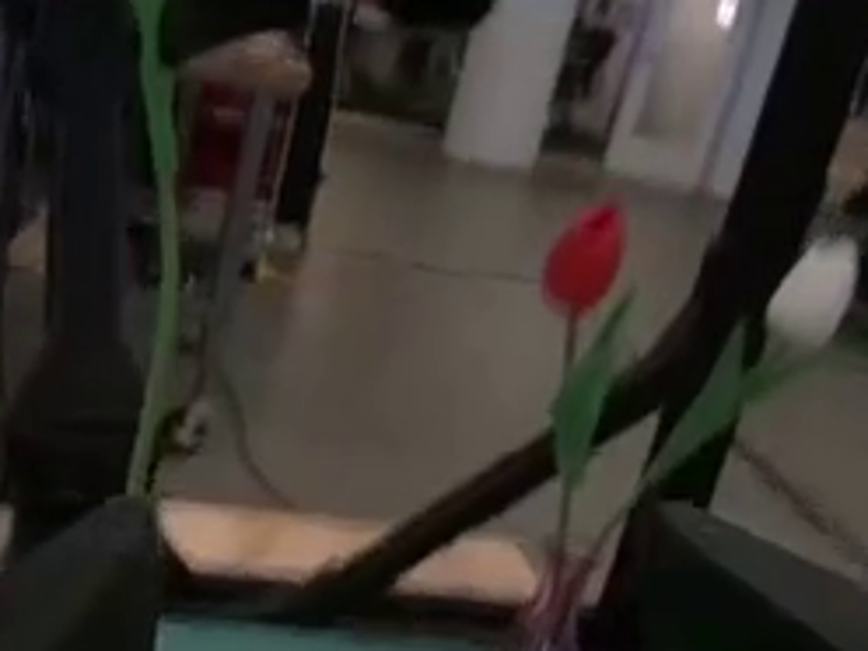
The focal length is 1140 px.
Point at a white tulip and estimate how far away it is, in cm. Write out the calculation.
Position in the image: (810, 302)
Edges: (790, 343), (842, 240)
Size in pixels = √((842 - 790)² + (343 - 240)²) = 115 px
True size ≈ 5.0 cm
Depth = focal length × true size / size in pixels = 1140 × 5.0 / 115 = 49.6 cm
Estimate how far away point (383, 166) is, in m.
5.448
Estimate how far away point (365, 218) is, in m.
5.281
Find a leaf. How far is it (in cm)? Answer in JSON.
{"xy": [575, 407], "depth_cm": 54.0}
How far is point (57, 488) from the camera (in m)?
0.635
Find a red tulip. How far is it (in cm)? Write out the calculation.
Position in the image: (586, 253)
Edges: (555, 307), (619, 211)
Size in pixels = √((619 - 555)² + (307 - 211)²) = 115 px
True size ≈ 4.8 cm
Depth = focal length × true size / size in pixels = 1140 × 4.8 / 115 = 47.6 cm
